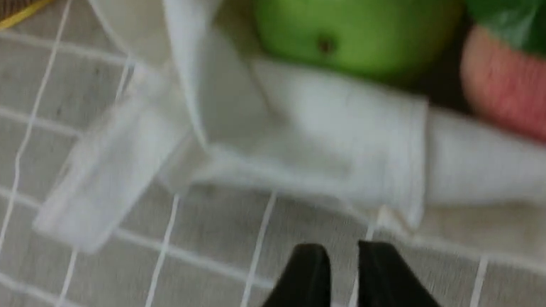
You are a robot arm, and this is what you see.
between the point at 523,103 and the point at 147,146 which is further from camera the point at 147,146
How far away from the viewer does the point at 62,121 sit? 33.7 centimeters
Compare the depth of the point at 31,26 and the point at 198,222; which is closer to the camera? the point at 198,222
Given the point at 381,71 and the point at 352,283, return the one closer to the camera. the point at 381,71
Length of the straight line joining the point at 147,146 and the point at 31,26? 15.9 centimeters
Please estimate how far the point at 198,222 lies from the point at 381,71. 12.8 centimeters
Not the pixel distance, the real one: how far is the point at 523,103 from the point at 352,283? 11.4 centimeters
